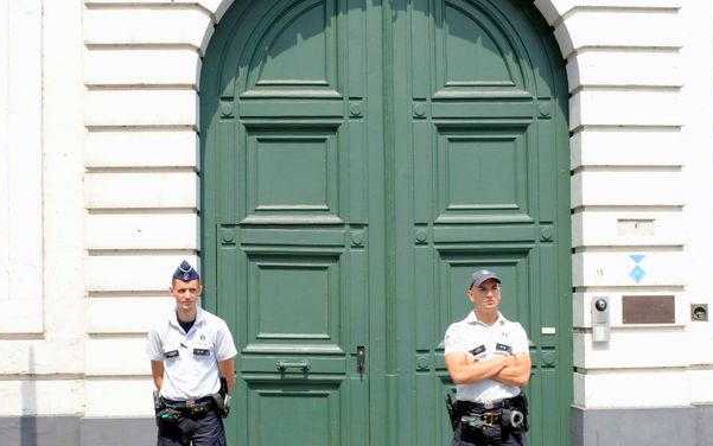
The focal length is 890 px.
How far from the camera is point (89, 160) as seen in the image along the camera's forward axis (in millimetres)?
7002

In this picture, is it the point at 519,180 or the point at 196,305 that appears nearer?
the point at 196,305

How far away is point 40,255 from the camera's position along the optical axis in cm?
722

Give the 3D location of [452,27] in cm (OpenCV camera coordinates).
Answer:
(81, -164, 762)

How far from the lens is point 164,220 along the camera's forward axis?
6.99 metres

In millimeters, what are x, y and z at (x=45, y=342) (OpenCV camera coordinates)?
(-2511, 964, 7149)

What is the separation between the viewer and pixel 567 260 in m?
7.43

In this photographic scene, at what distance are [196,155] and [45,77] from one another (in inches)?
57.7

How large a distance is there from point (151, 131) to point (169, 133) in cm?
14

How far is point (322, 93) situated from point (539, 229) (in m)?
2.13

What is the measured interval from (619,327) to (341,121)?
9.22 ft

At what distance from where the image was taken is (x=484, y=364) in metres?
5.27

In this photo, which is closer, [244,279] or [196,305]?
[196,305]

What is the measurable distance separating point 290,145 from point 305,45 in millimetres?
847

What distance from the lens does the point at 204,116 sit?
735cm

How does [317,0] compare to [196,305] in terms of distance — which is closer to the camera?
[196,305]

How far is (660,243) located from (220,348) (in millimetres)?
3723

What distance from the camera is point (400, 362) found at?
7.26 meters

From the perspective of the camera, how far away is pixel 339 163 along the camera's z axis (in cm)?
738

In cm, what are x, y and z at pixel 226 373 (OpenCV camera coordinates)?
(-85, 98, 577)

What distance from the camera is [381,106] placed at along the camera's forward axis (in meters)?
7.40
